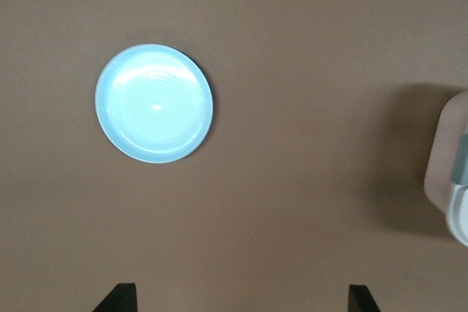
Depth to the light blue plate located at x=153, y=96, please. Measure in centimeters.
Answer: 57.7 centimeters
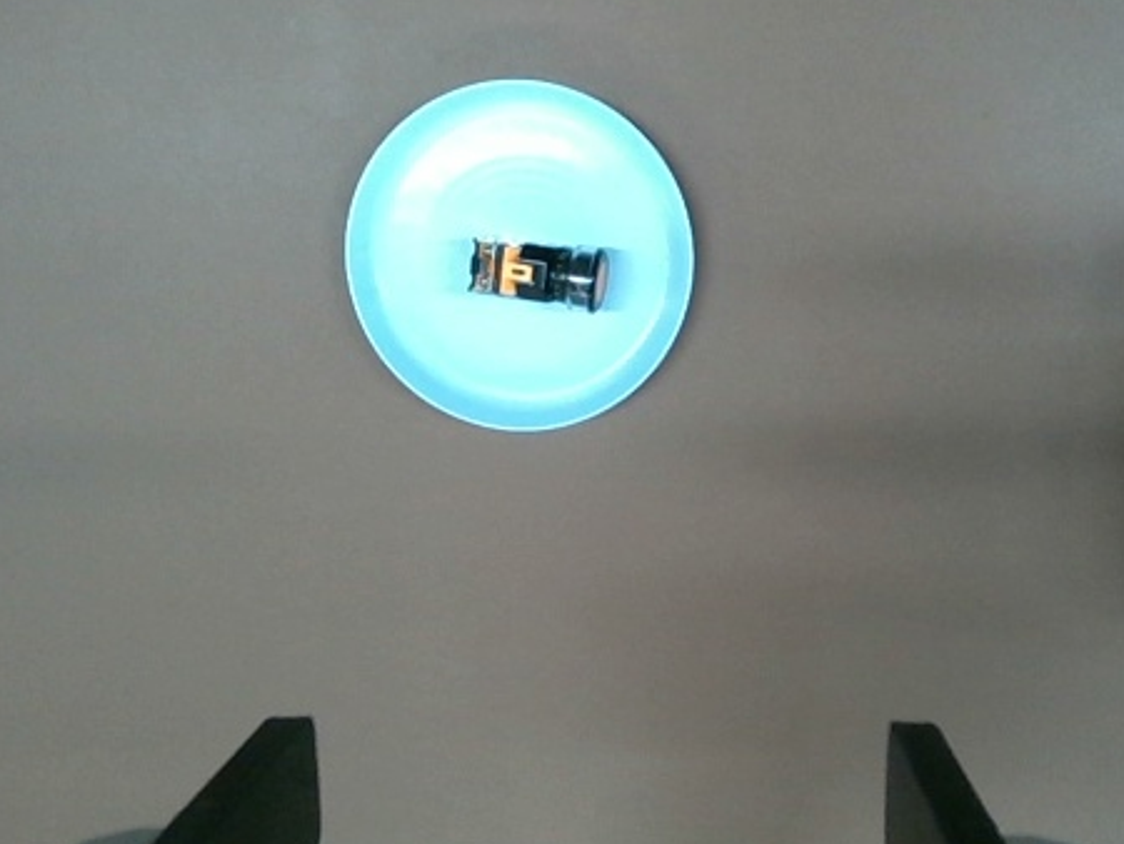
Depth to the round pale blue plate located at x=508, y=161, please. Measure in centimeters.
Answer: 51.5 centimeters
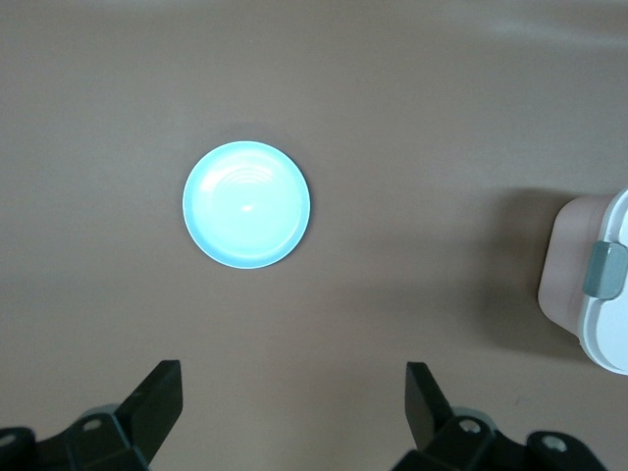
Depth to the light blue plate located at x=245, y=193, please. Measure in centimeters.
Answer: 56.5 centimeters
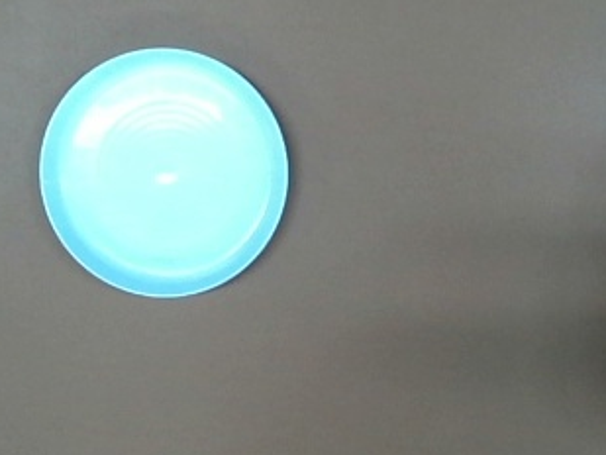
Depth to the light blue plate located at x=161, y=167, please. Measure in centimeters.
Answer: 57.9 centimeters
